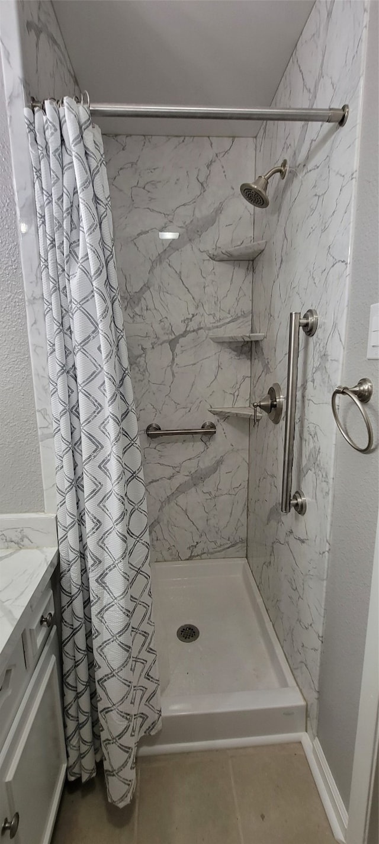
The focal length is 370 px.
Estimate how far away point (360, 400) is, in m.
0.870
